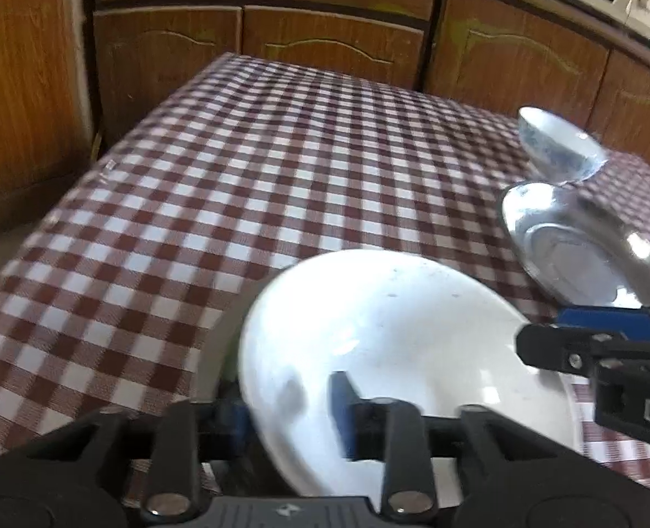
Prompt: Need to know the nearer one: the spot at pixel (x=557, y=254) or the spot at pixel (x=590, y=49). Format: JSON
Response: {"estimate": "spot at pixel (x=557, y=254)"}

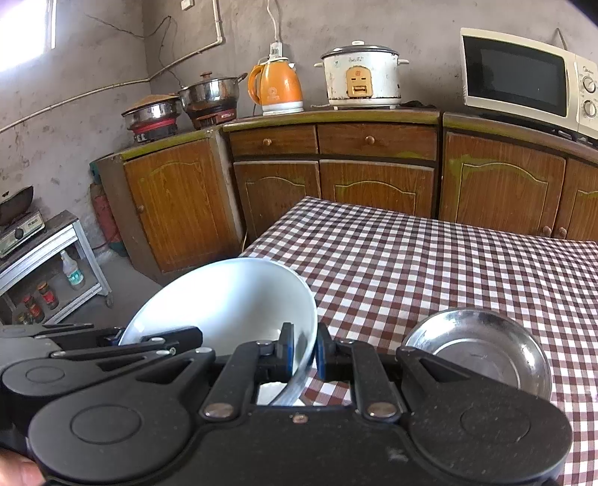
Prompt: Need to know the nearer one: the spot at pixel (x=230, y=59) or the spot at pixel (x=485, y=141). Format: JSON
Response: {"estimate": "spot at pixel (x=485, y=141)"}

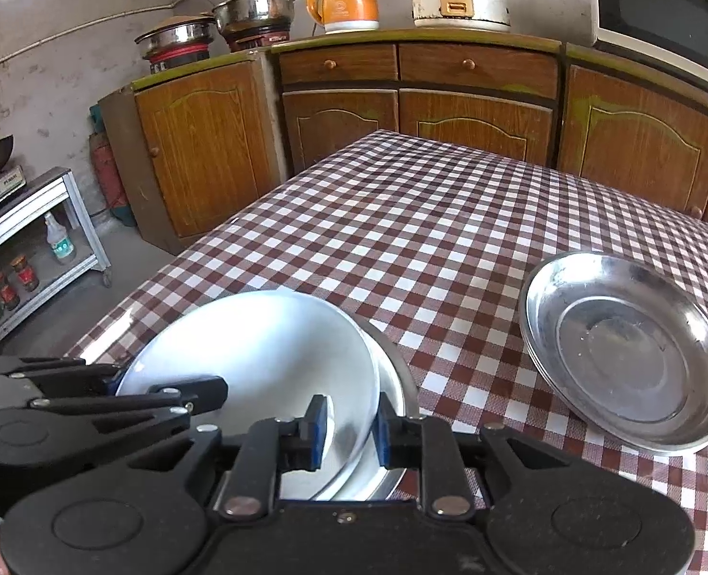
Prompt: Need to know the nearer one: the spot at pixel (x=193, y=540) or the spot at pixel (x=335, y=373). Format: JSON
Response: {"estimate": "spot at pixel (x=193, y=540)"}

